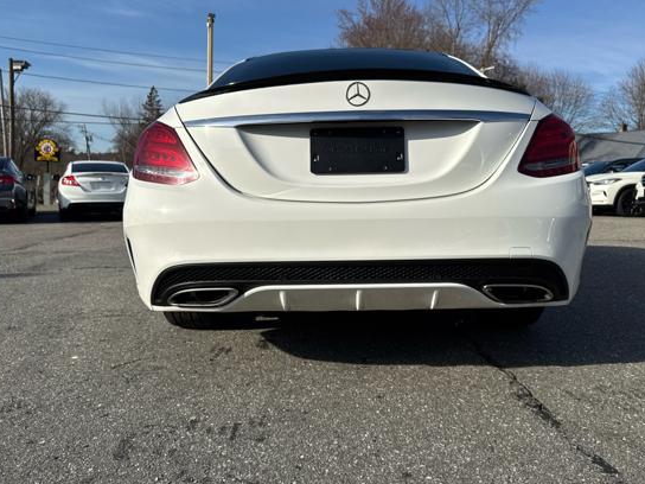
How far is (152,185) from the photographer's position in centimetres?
230

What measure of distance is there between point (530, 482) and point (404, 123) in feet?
4.36

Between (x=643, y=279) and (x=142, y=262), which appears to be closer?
(x=142, y=262)

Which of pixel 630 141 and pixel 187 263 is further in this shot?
pixel 630 141

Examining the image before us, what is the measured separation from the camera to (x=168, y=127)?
2319 mm

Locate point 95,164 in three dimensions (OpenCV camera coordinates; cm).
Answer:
(-503, -172, 1252)

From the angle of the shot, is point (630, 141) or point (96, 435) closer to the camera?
point (96, 435)

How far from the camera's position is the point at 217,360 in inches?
109

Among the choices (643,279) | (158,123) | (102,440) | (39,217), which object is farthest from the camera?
(39,217)

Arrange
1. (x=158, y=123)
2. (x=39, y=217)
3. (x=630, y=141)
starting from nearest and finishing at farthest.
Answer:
1. (x=158, y=123)
2. (x=39, y=217)
3. (x=630, y=141)

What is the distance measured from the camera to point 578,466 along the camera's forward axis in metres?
1.79

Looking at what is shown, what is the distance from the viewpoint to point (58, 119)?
195 feet

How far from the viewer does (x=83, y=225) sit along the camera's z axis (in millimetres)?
10989

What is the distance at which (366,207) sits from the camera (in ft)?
7.11

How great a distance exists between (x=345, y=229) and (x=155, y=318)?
1.87 meters

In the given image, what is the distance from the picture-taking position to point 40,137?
6295 centimetres

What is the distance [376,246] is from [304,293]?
0.34m

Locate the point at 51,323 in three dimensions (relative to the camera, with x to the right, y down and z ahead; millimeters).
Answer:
(-1678, 503, 3502)

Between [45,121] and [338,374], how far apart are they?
64.1m

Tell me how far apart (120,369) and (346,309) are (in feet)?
3.87

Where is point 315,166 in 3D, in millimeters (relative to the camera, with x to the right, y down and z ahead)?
(-25, -295, 2205)

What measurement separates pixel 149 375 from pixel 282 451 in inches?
37.3

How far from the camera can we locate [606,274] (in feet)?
15.9
